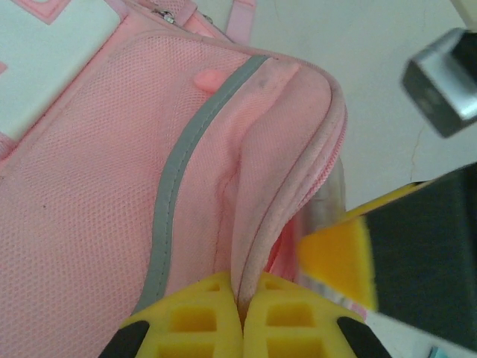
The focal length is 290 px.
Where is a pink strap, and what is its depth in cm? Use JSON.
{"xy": [242, 13], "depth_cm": 33.9}
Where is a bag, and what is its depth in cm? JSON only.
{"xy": [144, 126], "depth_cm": 17.9}
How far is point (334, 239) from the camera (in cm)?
12.5
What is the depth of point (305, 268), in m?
0.142
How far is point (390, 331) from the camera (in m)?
0.307
